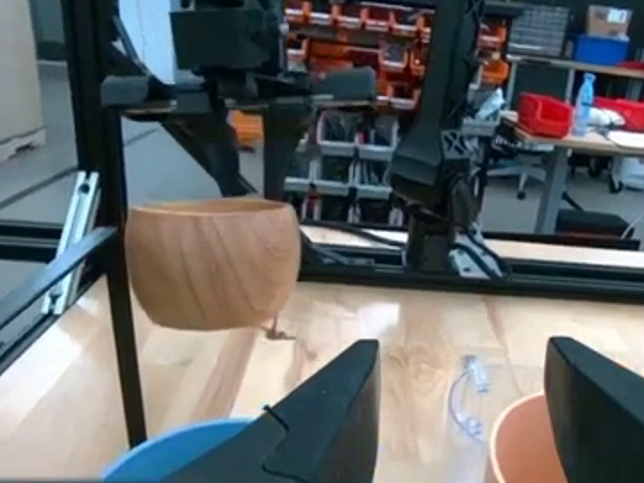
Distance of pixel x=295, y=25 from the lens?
2.168 metres
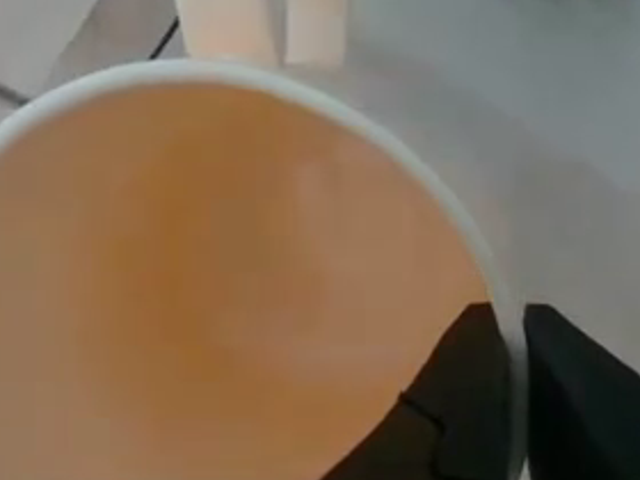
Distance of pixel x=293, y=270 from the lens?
0.152 metres
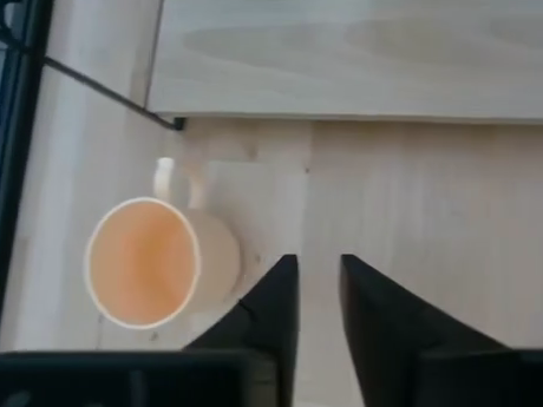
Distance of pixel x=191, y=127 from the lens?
0.365 metres
